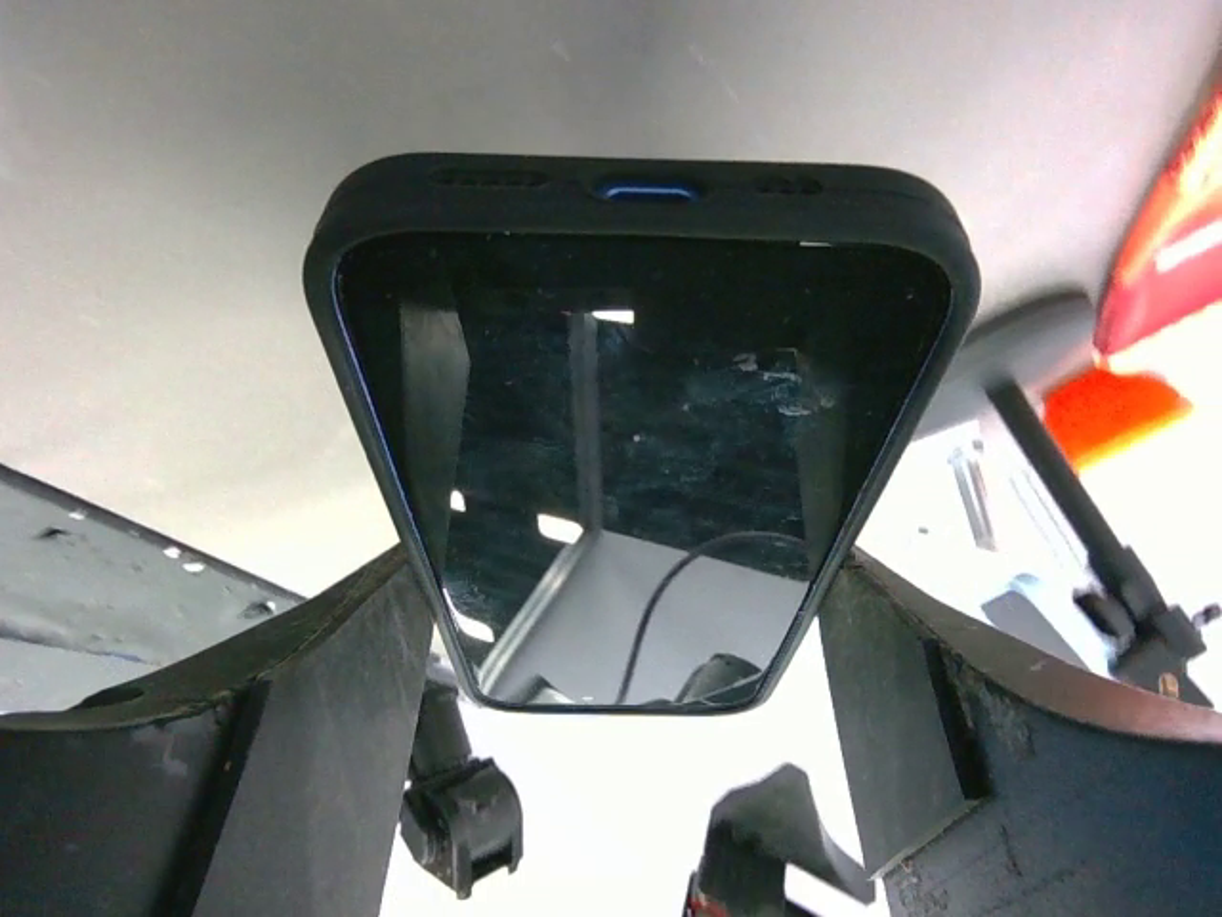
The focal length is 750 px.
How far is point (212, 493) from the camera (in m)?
0.224
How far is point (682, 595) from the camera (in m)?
0.139
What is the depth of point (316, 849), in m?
0.089
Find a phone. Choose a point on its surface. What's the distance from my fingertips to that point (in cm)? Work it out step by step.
Where the fingertips would meet: at (625, 556), depth ≈ 14.9 cm
Phone: at (638, 383), depth ≈ 9.2 cm
Forward = object depth − fingertip depth = 9.2 − 14.9 = -5.7 cm
Right of the fingertips ≈ 0.1 cm
Down from the fingertips ≈ -2.9 cm
Total distance = √(forward² + right² + down²) = √((-5.7)² + 0.1² + (-2.9)²) = 6.4 cm
